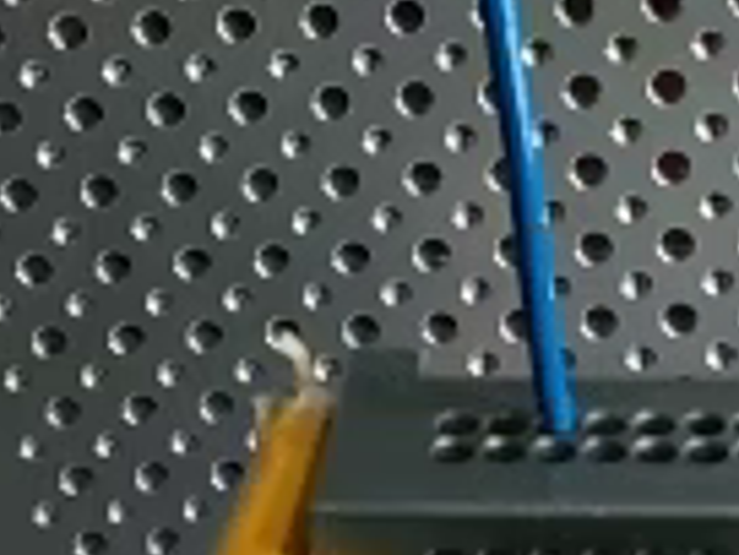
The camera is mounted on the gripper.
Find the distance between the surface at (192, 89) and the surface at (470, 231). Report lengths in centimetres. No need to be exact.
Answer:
About 7 cm
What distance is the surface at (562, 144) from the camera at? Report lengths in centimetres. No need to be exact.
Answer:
About 39 cm
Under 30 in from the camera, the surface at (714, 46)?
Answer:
Yes
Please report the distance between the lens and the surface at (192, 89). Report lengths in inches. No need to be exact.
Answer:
About 16 in
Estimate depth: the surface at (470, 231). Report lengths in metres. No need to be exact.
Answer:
About 0.40 m
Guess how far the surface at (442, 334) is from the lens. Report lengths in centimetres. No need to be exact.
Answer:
About 42 cm
